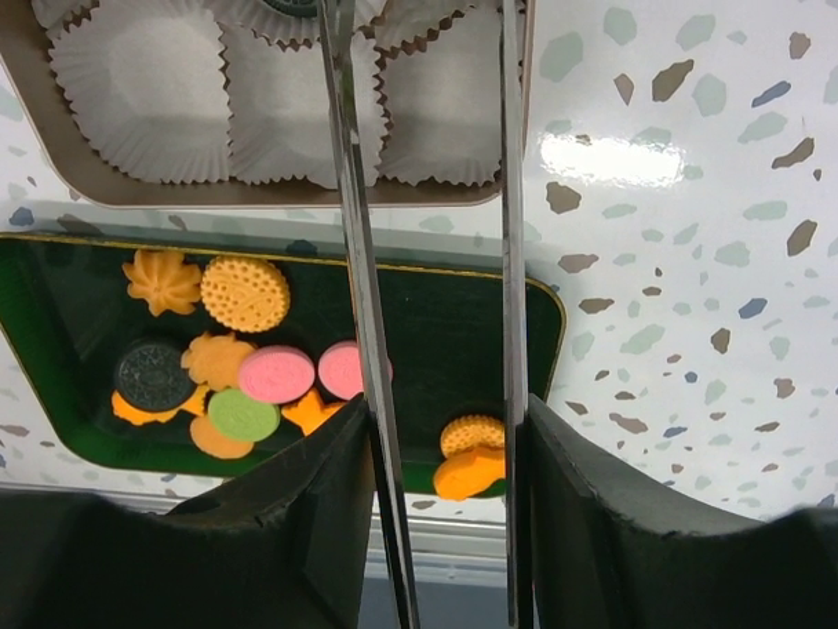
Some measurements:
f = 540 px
Q1. If this picture were projected onto a translucent screen, which side would the green tray near x=69, y=316 be on for someone watching from behind it: right or left? Return JSON.
A1. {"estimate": "right"}

Q2. Panning which way, right or left, would be sensible if you want the orange cookie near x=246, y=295 centred in the shot? Return JSON.
A2. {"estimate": "left"}

